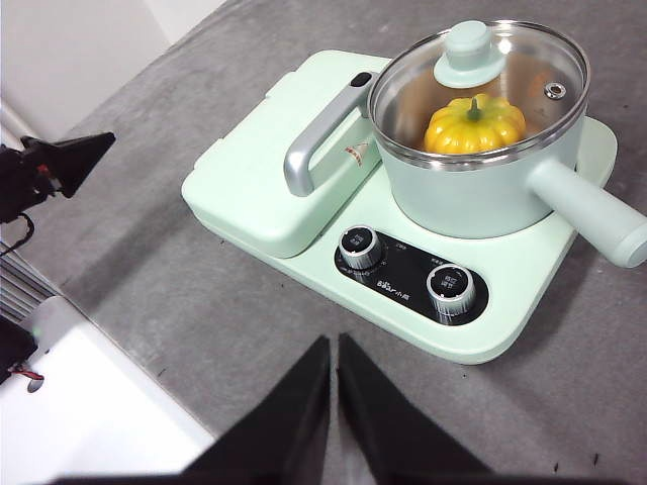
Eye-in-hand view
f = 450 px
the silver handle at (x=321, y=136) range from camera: 394 mm
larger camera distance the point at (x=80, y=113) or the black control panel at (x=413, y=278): The point at (x=80, y=113)
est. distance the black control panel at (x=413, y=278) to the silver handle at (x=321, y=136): 144 mm
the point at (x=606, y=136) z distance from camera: 388 mm
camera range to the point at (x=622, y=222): 264 mm
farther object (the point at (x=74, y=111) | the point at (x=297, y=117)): The point at (x=74, y=111)
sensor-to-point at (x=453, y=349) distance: 320 mm
